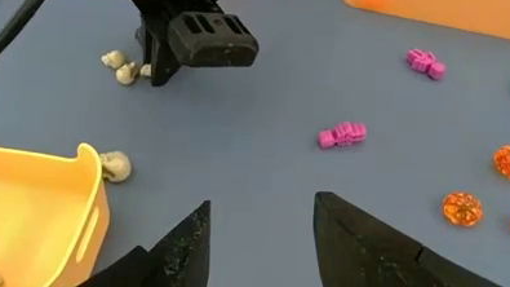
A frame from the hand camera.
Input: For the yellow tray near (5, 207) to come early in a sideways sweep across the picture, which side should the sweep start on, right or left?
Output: Left.
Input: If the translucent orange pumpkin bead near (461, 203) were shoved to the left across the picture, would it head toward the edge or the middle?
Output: The middle.
